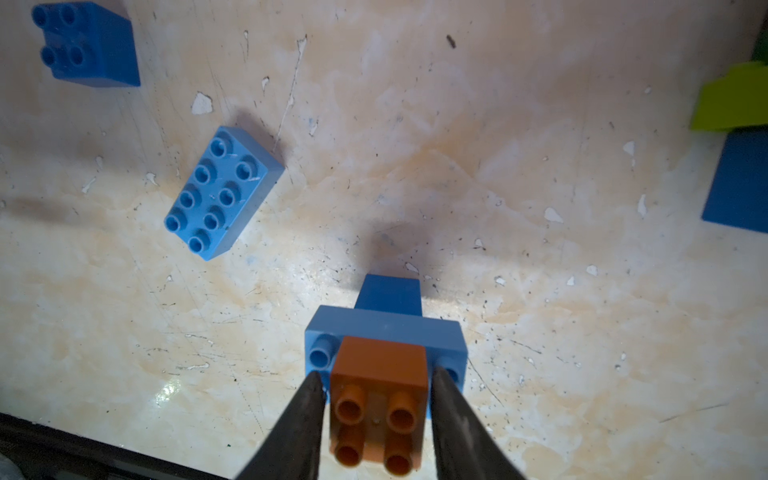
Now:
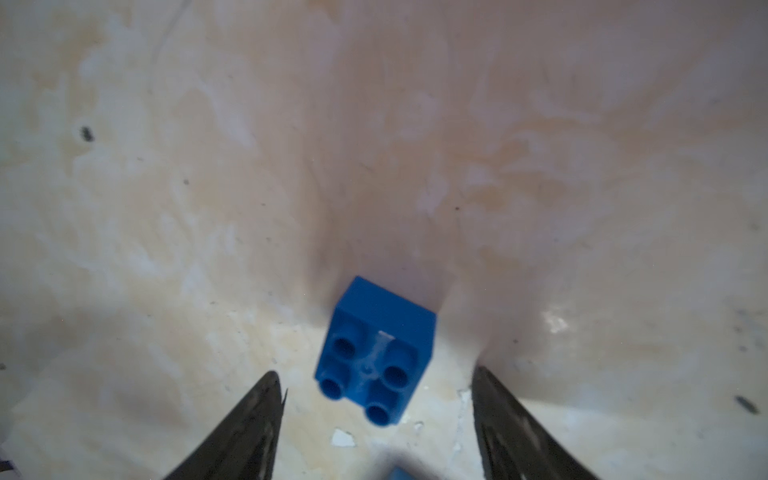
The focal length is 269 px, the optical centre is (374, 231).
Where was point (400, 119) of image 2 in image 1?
out of view
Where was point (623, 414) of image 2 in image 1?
[395, 55]
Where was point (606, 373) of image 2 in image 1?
[389, 19]
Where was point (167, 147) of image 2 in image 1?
out of view
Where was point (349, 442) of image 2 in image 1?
[208, 107]
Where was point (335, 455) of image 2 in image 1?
[192, 125]
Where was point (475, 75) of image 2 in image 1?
out of view
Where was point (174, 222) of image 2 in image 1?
out of view
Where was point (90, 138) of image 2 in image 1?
out of view
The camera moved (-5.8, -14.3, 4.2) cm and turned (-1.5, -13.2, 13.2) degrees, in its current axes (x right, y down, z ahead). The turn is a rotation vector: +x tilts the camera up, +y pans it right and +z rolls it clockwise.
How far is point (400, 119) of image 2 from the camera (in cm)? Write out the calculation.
Same point in image 1: out of view, so can't triangulate
Depth ≈ 8.0 cm
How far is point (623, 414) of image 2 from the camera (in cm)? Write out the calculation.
Same point in image 1: (395, 55)
Lens distortion: small, but non-square pixels can throw off triangulation
Depth ≈ 8.6 cm
